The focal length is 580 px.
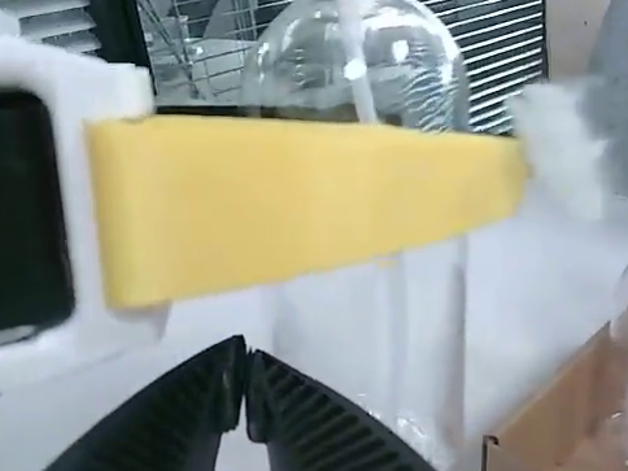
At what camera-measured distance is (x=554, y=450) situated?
27.2 cm

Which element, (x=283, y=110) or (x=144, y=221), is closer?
(x=144, y=221)

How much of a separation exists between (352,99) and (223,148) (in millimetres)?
41

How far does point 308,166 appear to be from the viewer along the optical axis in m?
0.090

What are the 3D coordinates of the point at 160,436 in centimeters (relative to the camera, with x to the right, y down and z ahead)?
(-2.6, 3.4, 9.6)

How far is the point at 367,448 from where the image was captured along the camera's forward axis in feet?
0.320

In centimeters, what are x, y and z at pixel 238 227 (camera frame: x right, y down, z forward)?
(-1.2, -0.1, 8.9)

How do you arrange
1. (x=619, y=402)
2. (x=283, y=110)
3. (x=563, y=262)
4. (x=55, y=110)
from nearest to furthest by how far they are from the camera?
(x=55, y=110) → (x=283, y=110) → (x=619, y=402) → (x=563, y=262)

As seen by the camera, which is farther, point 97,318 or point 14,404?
point 14,404

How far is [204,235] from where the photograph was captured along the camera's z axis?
88mm

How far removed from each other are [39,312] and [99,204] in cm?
2.0

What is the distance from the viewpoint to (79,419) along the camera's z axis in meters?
0.347

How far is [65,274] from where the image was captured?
0.088 meters

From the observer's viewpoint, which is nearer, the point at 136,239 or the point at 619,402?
the point at 136,239

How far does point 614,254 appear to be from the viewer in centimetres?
43.6

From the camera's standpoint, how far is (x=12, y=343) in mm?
90

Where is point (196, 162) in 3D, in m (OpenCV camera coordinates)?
(-0.017, -0.011, 0.085)

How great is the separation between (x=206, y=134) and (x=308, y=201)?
19 millimetres

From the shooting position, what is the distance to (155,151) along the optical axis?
0.272 feet

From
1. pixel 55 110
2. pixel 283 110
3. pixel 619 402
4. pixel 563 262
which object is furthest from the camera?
pixel 563 262

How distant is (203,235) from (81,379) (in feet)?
1.096

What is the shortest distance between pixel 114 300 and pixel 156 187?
0.019m
